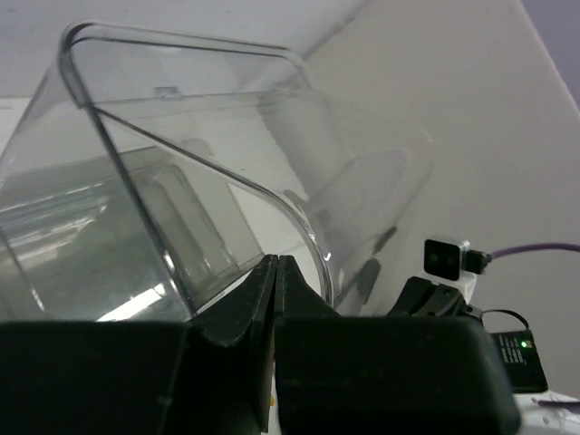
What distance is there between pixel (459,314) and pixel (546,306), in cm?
57 centimeters

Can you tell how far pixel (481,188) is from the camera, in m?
0.74 meters

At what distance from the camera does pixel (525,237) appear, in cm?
73 centimeters

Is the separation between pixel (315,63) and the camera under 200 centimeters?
yep

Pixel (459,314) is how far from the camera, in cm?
34 centimeters

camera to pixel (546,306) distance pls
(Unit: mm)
746 millimeters

